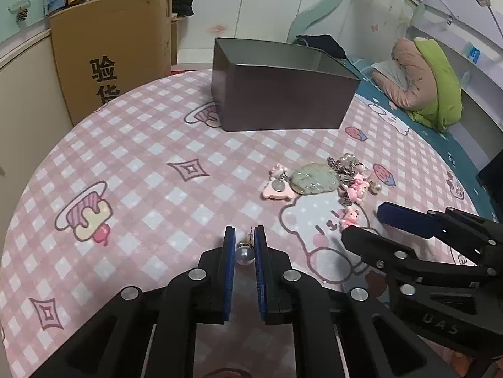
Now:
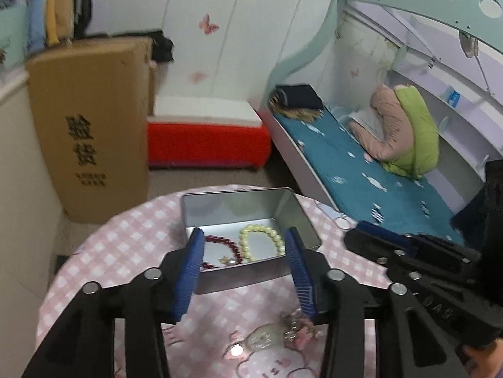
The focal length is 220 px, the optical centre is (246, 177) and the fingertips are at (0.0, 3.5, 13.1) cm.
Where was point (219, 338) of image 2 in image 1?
[255, 174]
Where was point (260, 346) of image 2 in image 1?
[309, 187]
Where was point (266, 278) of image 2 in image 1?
[306, 127]
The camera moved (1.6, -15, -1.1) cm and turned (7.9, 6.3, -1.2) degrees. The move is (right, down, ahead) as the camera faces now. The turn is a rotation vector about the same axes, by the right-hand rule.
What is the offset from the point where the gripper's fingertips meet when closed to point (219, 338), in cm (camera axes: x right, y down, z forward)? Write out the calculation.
Match in image 1: (255, 174)
Lens distortion: too large to triangulate
Estimated depth ≈ 18.7 cm
Right of the camera ≈ -2.9 cm
Down from the camera ≈ 17.0 cm
Offset = (right, down, depth) - fingertips = (-2.9, 17.0, 18.7) - (0.0, 3.5, 13.1) = (-2.9, 13.5, 5.6) cm
Between the fingers? no
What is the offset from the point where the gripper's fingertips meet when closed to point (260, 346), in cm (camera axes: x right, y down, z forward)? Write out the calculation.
Match in image 1: (309, 187)
Lens distortion: too large to triangulate
Estimated depth ≈ 18.8 cm
Right of the camera ≈ 1.5 cm
Down from the camera ≈ 18.4 cm
Offset = (right, down, depth) - fingertips = (1.5, 18.4, 18.8) - (0.0, 3.5, 13.1) = (1.5, 14.9, 5.7) cm
Between the fingers? no
